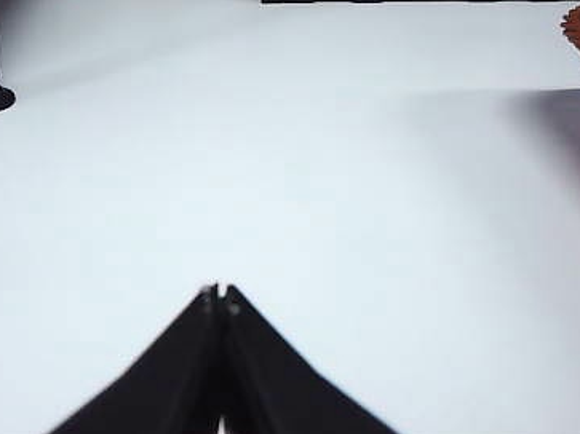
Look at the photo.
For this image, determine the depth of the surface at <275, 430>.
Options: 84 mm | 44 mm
84 mm
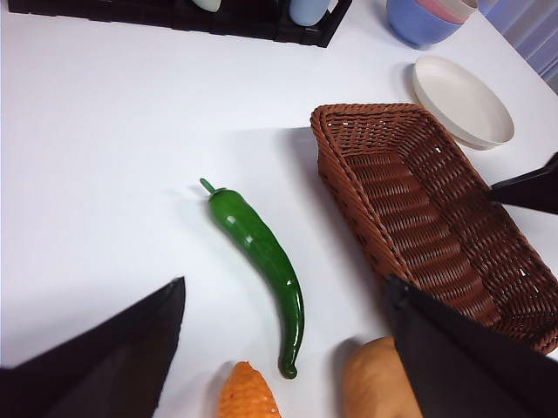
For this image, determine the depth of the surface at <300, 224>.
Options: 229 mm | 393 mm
393 mm
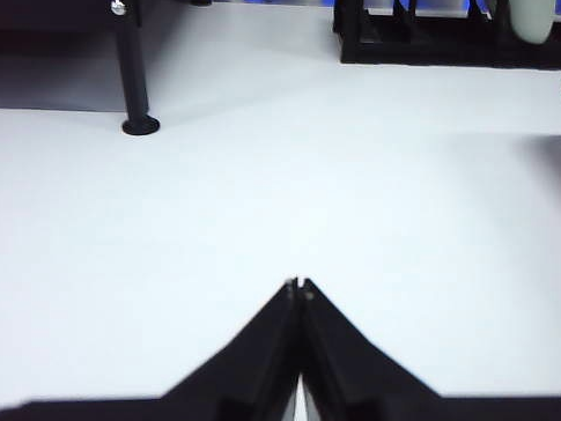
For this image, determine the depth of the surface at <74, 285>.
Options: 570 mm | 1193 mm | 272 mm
272 mm
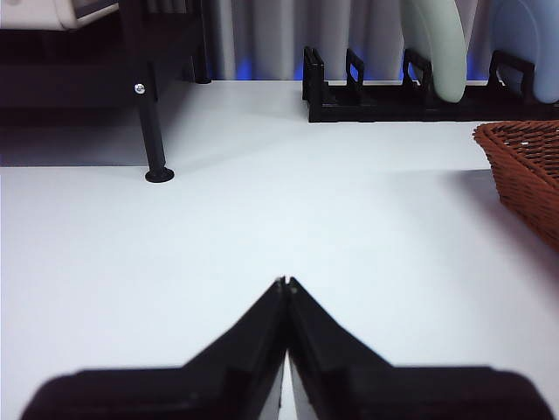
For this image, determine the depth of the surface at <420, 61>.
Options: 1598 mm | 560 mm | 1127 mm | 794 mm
560 mm
